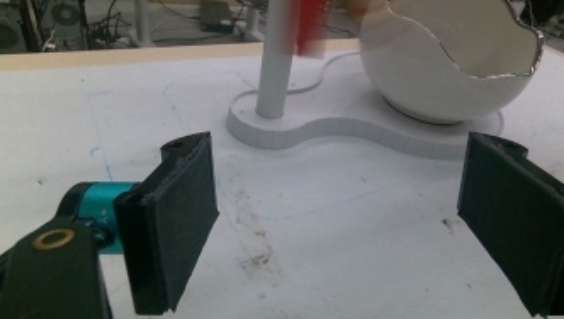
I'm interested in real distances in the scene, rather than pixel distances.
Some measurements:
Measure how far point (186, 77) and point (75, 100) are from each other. 3.4 inches.
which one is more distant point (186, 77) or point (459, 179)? Point (186, 77).
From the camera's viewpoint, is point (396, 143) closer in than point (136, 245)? Nope.
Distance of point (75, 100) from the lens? 10.5 inches.
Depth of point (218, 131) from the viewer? 10.2 inches.
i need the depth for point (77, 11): 51.1 inches.
